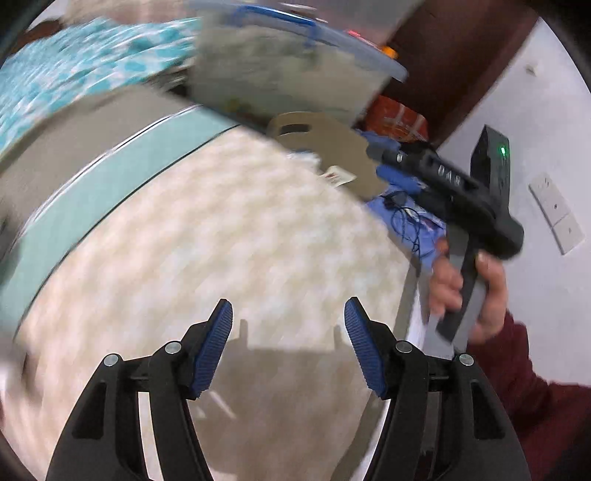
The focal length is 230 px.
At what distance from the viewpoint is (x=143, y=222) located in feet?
0.528

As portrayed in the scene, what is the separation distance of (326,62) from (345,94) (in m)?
0.075

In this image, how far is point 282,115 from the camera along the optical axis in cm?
33.6

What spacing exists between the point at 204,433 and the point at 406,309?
0.703 ft

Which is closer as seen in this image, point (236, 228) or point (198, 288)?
point (198, 288)

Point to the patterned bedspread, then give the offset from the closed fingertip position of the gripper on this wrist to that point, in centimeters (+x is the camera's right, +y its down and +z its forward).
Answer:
(222, 241), offset (-5.5, -4.1, 4.7)

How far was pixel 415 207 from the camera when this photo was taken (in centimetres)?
64.1

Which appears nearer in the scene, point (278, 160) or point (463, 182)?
point (463, 182)

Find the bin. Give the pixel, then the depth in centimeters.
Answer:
[332,148], 43.6 centimeters

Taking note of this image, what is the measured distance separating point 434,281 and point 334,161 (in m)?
0.347

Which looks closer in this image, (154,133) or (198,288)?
(198,288)

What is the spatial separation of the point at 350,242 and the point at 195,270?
0.488 ft

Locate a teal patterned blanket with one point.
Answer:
(74, 66)

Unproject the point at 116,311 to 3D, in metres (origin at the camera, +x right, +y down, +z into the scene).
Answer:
(-0.122, 0.044, 0.121)

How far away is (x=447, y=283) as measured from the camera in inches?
6.91

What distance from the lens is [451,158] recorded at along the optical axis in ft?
2.680

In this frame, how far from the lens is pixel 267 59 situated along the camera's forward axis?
0.316m

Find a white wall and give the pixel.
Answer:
[547,111]

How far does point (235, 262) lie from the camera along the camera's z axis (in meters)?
0.173

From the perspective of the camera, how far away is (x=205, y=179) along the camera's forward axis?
0.204m

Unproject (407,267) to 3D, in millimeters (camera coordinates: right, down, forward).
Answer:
(137, 21, 239)
